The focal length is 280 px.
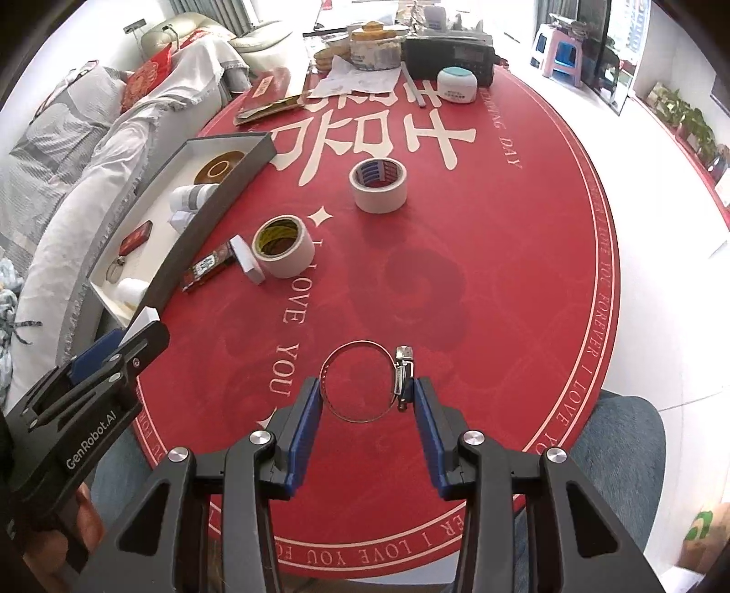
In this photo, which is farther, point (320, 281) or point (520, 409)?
point (320, 281)

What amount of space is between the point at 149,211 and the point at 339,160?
0.319m

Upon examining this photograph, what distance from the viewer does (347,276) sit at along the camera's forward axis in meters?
0.232

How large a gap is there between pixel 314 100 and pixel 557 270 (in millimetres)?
457

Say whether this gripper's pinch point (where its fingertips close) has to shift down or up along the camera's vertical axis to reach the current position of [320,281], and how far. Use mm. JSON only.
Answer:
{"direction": "up", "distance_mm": 62}

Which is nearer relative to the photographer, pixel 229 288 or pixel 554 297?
pixel 554 297

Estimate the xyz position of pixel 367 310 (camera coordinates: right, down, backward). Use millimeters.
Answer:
(-1, -1, -218)

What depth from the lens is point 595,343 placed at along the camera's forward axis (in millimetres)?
181

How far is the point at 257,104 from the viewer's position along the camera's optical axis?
14.52 inches

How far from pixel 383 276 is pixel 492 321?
95mm

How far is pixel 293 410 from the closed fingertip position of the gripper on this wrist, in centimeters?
4.9

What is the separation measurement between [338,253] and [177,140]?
4.286 ft

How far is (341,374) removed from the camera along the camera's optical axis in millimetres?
202

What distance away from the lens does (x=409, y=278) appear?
22.4 centimetres

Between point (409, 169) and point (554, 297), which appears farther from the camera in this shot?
point (409, 169)

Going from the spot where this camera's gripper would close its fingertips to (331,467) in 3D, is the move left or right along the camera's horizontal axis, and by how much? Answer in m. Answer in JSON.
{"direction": "left", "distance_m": 0.028}

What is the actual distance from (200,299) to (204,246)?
0.070 m

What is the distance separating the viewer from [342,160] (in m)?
0.294

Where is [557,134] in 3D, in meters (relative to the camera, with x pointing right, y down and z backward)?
(0.285, -0.266, -0.288)

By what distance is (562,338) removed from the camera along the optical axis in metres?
0.188

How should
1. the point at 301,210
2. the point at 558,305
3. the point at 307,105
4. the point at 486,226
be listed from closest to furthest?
the point at 558,305
the point at 486,226
the point at 301,210
the point at 307,105

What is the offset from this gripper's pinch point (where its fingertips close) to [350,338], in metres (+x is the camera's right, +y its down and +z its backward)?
(-0.014, -0.016, -0.082)

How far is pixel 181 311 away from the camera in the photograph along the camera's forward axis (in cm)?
24.4

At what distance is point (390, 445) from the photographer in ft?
0.585

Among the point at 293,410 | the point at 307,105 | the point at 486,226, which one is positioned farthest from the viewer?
the point at 307,105

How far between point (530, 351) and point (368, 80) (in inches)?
19.88

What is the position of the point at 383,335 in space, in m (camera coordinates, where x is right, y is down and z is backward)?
(0.012, 0.018, -0.209)
